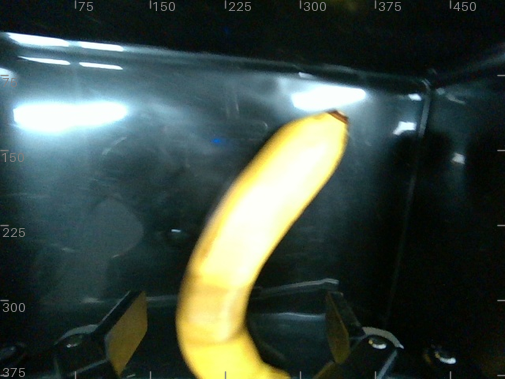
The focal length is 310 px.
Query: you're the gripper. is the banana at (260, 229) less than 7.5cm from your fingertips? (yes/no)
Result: Yes.
